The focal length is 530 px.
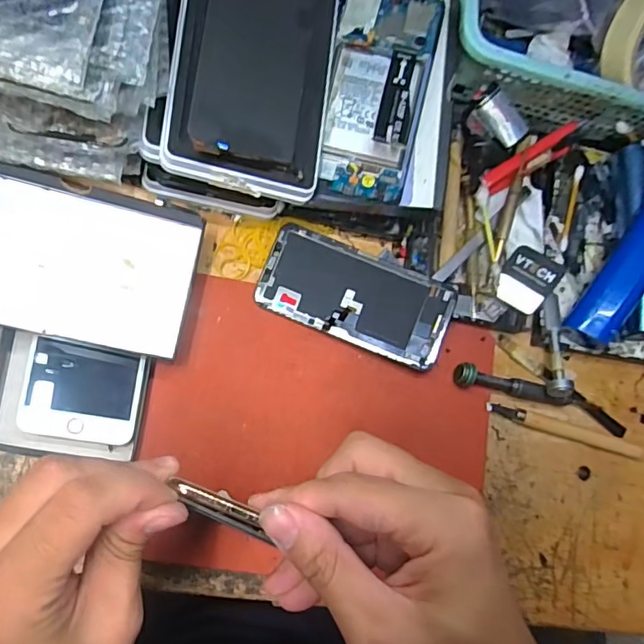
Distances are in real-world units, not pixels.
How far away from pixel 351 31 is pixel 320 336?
20.7 centimetres

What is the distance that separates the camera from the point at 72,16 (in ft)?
0.843

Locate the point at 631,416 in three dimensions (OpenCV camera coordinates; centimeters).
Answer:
(24.1, 8.0, 44.8)

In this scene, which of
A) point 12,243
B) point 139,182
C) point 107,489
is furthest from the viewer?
point 139,182

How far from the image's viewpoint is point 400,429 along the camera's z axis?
1.286ft

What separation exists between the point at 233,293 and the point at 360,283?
93mm

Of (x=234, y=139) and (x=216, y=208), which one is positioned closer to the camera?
(x=234, y=139)

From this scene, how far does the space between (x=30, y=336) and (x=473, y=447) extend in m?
0.325

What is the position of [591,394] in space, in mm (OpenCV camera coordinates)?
(209, 63, 447)

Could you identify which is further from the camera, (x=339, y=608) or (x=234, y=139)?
(x=234, y=139)

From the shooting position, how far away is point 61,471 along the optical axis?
0.182 metres

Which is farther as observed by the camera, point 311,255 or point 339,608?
point 311,255

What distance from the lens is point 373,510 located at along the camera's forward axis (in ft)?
0.653

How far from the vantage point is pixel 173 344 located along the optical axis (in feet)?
1.109

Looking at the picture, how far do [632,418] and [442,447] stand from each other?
164 mm

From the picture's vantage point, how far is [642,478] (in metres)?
0.429

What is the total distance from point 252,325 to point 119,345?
96mm

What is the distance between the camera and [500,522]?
15.67 inches

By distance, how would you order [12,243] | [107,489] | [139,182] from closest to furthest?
1. [107,489]
2. [12,243]
3. [139,182]

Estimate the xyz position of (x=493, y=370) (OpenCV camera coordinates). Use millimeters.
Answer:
(129, 42, 427)

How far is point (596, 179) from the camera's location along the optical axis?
0.491 metres

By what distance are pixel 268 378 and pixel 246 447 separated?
0.052 meters

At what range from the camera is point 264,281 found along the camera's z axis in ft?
1.292
